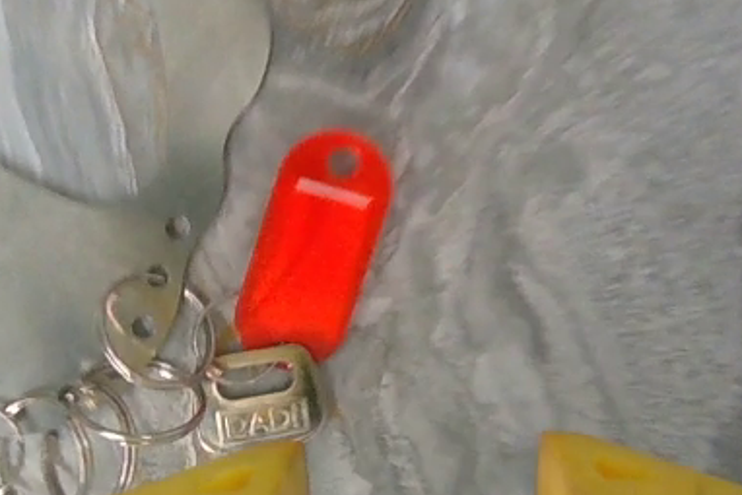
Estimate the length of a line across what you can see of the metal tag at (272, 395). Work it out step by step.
Real span ~ 2.3 cm
Opposite edges: (207, 407), (323, 386)
Span in the image = sqrt((323 - 207)**2 + (407 - 386)**2) = 118 px
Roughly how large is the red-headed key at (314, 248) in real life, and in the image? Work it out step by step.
Real span ~ 4.3 cm
Opposite edges: (285, 342), (350, 133)
Span in the image = sqrt((350 - 285)**2 + (342 - 133)**2) = 219 px
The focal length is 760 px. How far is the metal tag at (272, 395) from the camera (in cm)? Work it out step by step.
Distance = focal length * real span / span in the image = 760 * 2.3 / 118 = 14.8 cm
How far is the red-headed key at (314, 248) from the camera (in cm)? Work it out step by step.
Distance = focal length * real span / span in the image = 760 * 4.3 / 219 = 14.9 cm
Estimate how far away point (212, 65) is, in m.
0.148
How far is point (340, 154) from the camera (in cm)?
15.1
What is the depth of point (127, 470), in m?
0.143
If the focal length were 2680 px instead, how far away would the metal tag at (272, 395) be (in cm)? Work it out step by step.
Distance = focal length * real span / span in the image = 2680 * 2.3 / 118 = 52.2 cm
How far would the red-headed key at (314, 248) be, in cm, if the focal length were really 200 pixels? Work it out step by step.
Distance = focal length * real span / span in the image = 200 * 4.3 / 219 = 3.9 cm
